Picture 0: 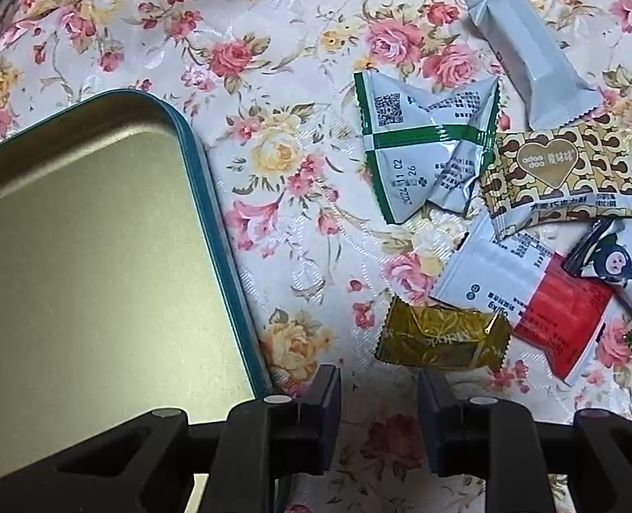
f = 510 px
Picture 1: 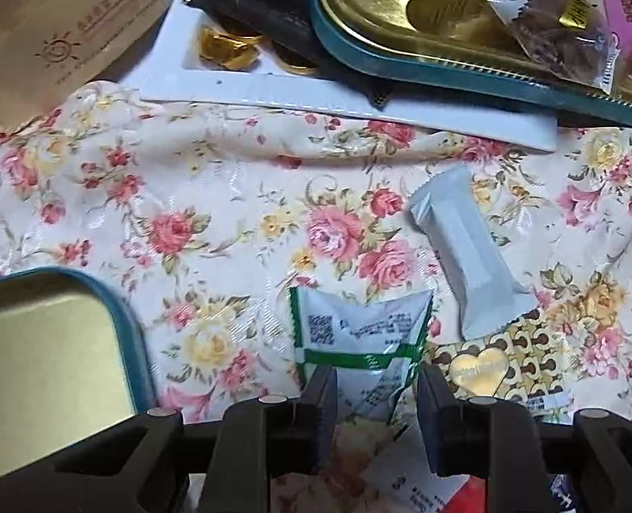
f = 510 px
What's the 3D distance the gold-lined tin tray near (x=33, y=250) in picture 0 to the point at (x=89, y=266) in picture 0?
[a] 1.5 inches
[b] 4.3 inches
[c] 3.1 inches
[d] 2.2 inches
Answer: [a] 1.5 inches
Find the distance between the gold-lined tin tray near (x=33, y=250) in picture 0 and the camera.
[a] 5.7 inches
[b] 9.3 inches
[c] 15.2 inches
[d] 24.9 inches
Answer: [b] 9.3 inches
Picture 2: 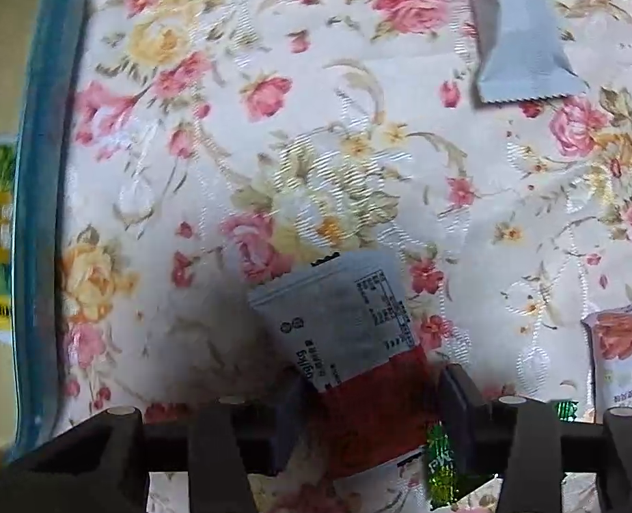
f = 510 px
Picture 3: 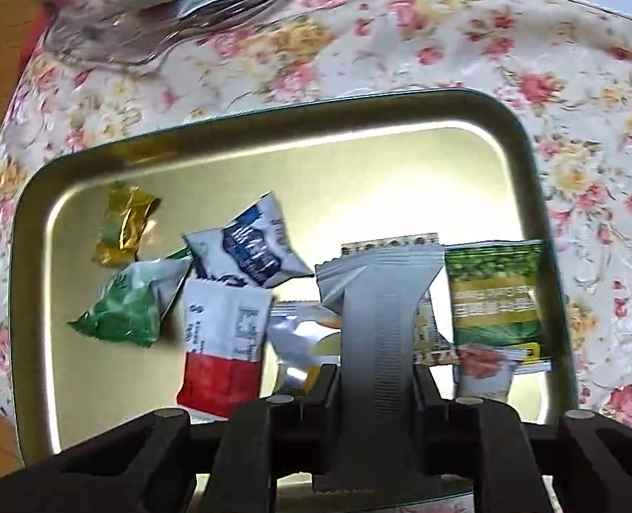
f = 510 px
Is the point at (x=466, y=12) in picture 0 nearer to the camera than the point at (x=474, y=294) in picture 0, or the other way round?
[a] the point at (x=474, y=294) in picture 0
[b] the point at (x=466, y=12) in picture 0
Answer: [a] the point at (x=474, y=294) in picture 0
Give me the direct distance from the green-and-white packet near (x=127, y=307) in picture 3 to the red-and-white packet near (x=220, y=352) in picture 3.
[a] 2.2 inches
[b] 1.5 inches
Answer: [a] 2.2 inches
